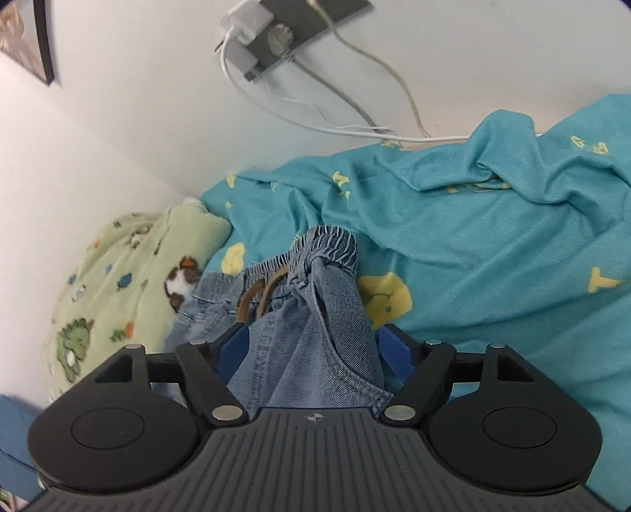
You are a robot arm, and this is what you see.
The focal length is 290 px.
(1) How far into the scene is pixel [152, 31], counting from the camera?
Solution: About 333 millimetres.
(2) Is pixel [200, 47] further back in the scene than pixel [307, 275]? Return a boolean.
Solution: True
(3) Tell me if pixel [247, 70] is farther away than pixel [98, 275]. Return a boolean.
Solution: False
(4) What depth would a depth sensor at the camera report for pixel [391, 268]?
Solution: About 238 millimetres.
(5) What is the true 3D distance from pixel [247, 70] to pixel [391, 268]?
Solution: About 342 millimetres.
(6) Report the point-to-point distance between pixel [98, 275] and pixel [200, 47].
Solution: About 691 millimetres.
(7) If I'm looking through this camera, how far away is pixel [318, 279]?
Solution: About 213 millimetres.
